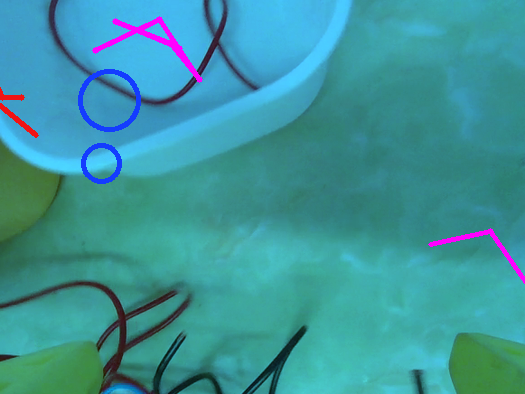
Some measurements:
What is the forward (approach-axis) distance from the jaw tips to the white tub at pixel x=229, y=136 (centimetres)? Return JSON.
{"estimate_cm": 9.2}
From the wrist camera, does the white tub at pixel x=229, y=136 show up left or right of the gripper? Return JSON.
{"estimate": "left"}
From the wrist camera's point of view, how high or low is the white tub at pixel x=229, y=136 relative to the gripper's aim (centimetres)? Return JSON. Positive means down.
{"down_cm": -3.9}
